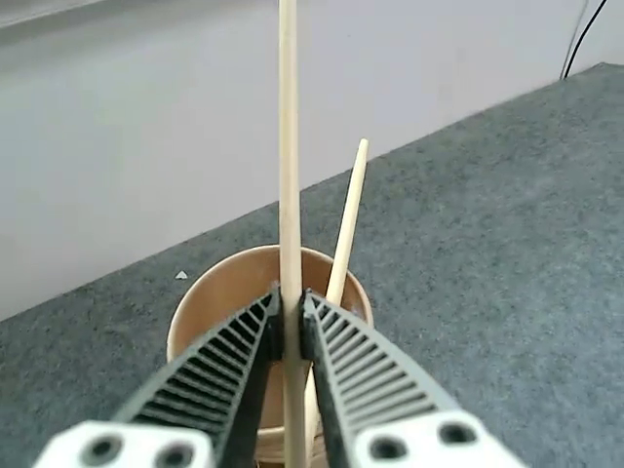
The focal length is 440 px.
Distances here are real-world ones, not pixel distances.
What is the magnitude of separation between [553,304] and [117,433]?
0.36 metres

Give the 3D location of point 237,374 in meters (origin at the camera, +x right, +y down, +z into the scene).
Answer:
(-0.016, 0.031, 0.096)

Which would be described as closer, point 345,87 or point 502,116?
point 345,87

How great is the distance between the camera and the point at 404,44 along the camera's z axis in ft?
1.51

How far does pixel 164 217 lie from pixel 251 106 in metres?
0.14

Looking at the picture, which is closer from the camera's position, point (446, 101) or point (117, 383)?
point (117, 383)

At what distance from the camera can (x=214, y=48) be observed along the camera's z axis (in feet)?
1.22

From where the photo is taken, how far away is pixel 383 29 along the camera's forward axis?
17.33 inches

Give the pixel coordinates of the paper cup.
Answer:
(219,293)

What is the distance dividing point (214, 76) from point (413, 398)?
36.2 cm

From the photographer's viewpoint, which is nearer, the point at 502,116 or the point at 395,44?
the point at 395,44

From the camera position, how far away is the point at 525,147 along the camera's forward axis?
0.52 m

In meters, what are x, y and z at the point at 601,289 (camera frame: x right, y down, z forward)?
(0.237, 0.045, 0.363)

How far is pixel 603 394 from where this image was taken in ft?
0.99

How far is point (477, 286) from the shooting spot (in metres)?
0.38

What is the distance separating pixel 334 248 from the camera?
0.44 metres

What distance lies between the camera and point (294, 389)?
12.7 centimetres

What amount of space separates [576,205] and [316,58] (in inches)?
11.50
